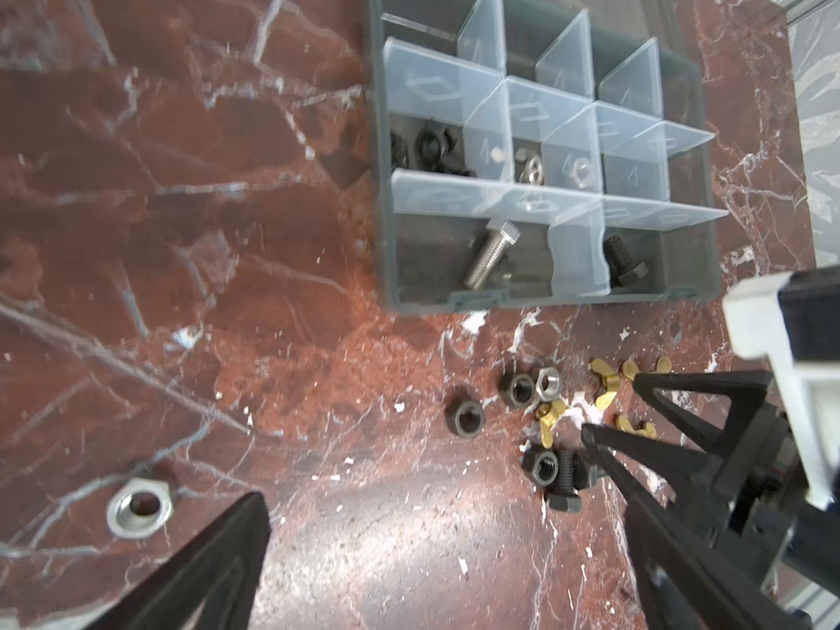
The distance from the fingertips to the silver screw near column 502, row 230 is 19 centimeters.
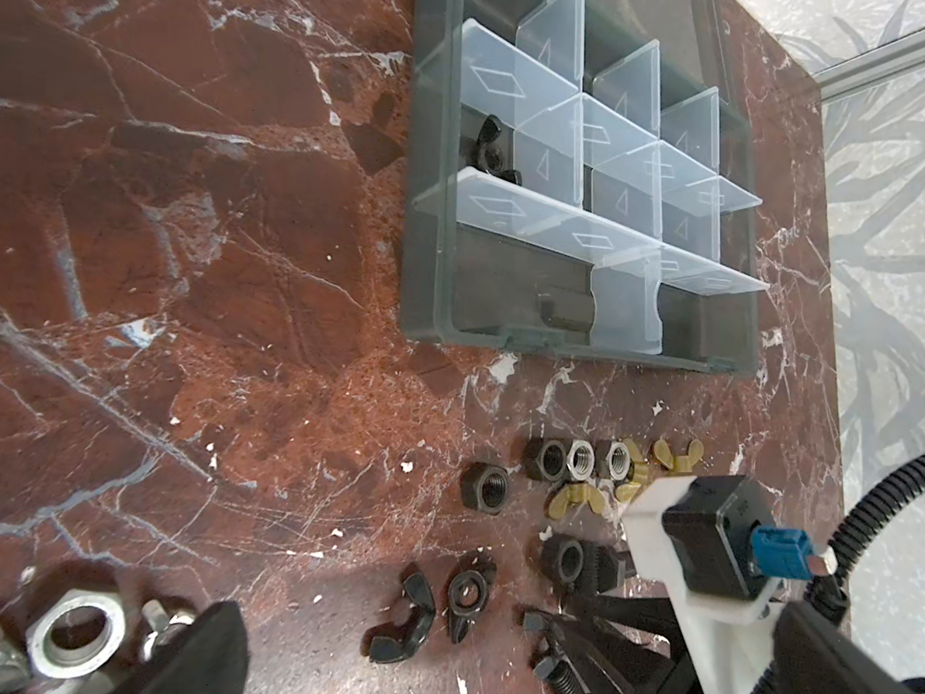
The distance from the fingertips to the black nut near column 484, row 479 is 19 centimeters.
